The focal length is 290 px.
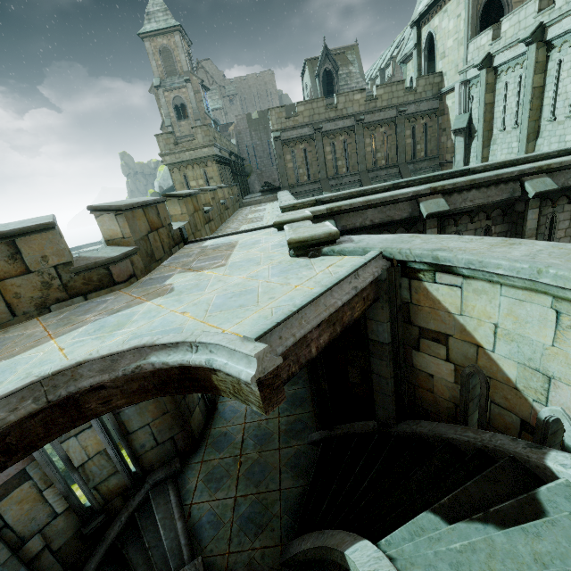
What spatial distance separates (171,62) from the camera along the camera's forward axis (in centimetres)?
3878

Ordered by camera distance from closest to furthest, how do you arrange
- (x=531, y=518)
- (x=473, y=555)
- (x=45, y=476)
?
(x=473, y=555) → (x=531, y=518) → (x=45, y=476)

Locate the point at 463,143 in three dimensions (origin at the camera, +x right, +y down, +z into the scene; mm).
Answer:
(12284, -9821, 19703)

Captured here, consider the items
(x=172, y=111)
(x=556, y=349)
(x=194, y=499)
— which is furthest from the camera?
(x=172, y=111)

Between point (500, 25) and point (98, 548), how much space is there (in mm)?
27508

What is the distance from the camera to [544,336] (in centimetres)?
307

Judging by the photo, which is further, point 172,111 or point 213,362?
point 172,111

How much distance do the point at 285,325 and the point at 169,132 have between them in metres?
22.8

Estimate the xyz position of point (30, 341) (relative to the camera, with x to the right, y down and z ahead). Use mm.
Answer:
(-3445, 754, 3861)

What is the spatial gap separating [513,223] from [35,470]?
13.9m

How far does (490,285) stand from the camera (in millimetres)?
3434

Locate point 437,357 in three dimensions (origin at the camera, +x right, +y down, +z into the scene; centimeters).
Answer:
(235, 111, 442)

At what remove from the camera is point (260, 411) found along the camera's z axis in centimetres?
268

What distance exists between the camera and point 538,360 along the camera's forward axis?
3.21 metres

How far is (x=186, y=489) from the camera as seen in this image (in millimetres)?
6223

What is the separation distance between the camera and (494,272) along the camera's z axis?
3199mm

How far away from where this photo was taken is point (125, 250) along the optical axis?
5.57 metres

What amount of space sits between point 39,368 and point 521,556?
15.4 feet

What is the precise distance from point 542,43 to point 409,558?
20.7 m

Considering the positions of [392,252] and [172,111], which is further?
[172,111]

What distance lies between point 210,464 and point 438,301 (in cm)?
618

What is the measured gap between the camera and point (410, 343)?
4719mm

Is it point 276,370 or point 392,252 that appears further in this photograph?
point 392,252
